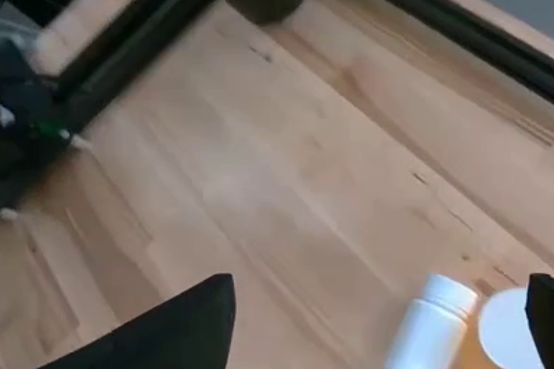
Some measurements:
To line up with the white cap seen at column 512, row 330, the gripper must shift right.
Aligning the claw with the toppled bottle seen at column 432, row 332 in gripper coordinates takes 4.2 centimetres right and 10.8 centimetres down.
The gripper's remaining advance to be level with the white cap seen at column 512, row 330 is 10.3 centimetres.
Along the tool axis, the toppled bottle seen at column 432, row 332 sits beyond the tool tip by 13.6 centimetres.
